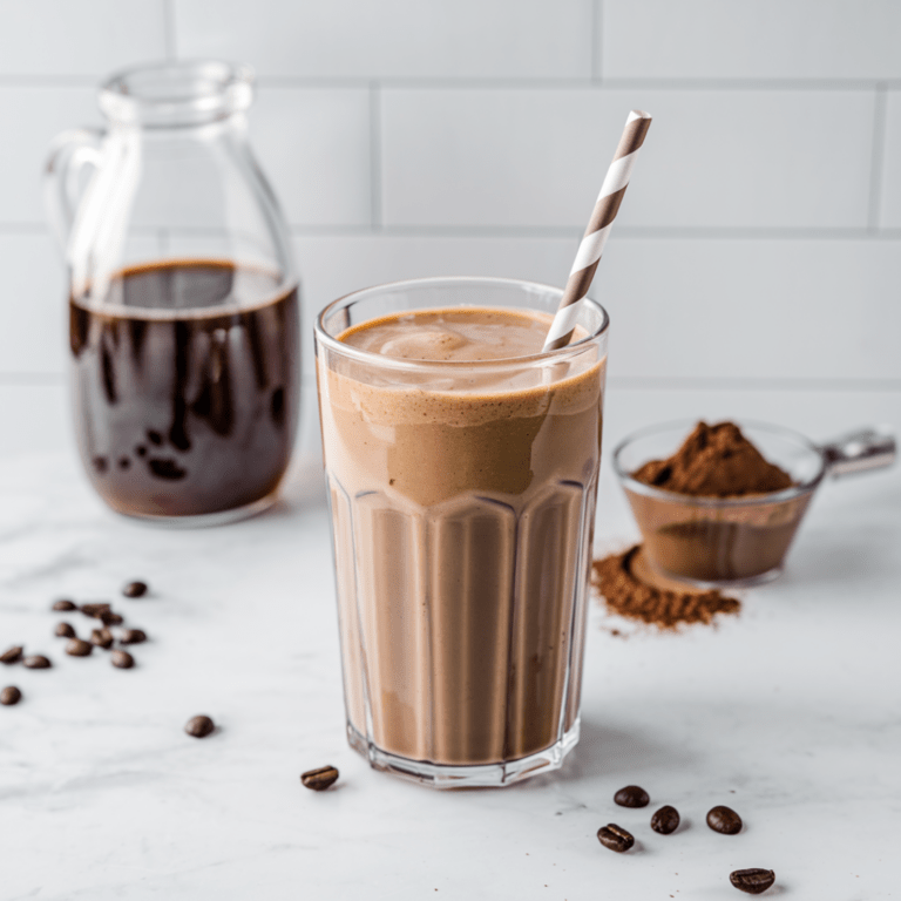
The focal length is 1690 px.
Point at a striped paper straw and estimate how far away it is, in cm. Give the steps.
Location: (598, 229)
Opposite edges: (554, 349), (641, 112)
Size in pixels = sqrt((641 - 554)^2 + (349 - 112)^2) = 252 px
True size: about 7.2 cm
Distance from the camera = focal length * true size / size in pixels = 1690 * 7.2 / 252 = 48.3 cm
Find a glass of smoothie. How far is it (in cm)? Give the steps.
Location: (460, 521)
Opposite edges: (456, 278), (467, 785)
Size in pixels = sqrt((467 - 456)^2 + (785 - 278)^2) = 507 px
True size: about 15.3 cm
Distance from the camera = focal length * true size / size in pixels = 1690 * 15.3 / 507 = 51.0 cm
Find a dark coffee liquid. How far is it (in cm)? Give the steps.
Location: (187, 387)
Opposite edges: (163, 514), (208, 261)
Size in pixels = sqrt((208 - 163)^2 + (514 - 261)^2) = 257 px
True size: about 10.2 cm
Distance from the camera = focal length * true size / size in pixels = 1690 * 10.2 / 257 = 67.1 cm
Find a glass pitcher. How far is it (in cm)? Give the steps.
Location: (176, 298)
Opposite edges: (158, 66), (197, 523)
Size in pixels = sqrt((197 - 158)^2 + (523 - 66)^2) = 459 px
True size: about 18.2 cm
Distance from the camera = focal length * true size / size in pixels = 1690 * 18.2 / 459 = 67.0 cm
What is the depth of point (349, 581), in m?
0.525
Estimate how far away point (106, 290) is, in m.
0.661
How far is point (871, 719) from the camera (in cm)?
55.7
